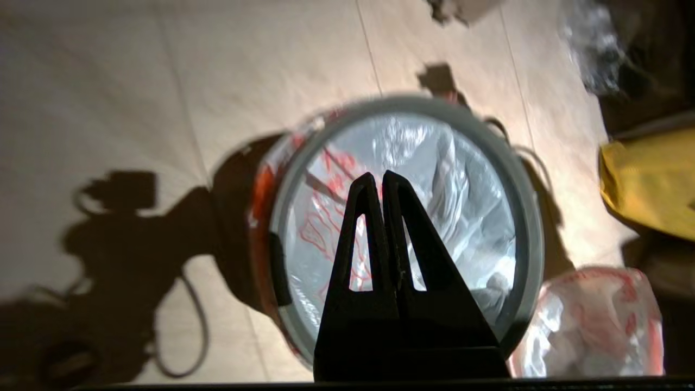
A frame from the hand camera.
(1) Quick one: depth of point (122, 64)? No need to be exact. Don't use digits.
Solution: Fifty-three centimetres
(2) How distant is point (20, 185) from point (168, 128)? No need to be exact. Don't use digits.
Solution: Twenty centimetres
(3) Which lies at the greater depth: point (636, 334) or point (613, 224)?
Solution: Point (613, 224)
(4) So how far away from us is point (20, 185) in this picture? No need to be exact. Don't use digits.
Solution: Forty-eight centimetres
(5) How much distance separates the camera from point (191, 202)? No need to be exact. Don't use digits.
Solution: Fifty-four centimetres
